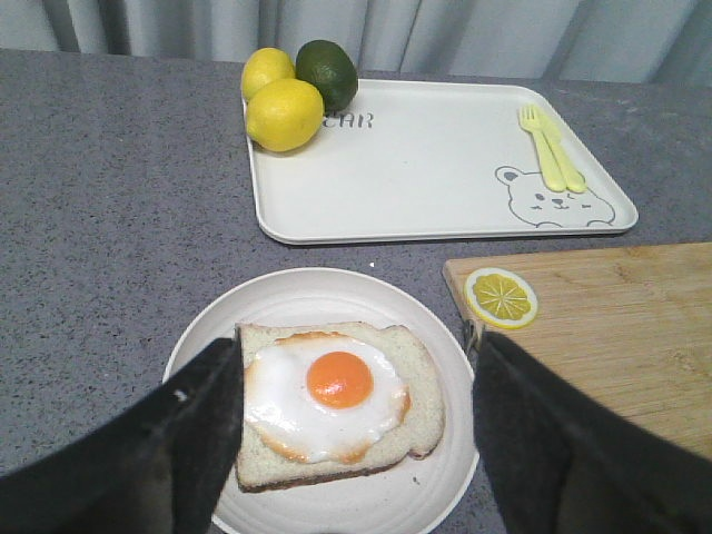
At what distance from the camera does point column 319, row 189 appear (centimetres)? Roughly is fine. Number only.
51

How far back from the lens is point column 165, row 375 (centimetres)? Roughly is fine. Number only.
33

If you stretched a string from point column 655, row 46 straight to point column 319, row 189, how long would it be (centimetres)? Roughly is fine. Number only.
60

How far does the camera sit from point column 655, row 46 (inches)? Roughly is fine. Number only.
31

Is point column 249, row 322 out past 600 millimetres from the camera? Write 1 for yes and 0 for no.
0

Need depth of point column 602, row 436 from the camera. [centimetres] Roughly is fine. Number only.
7

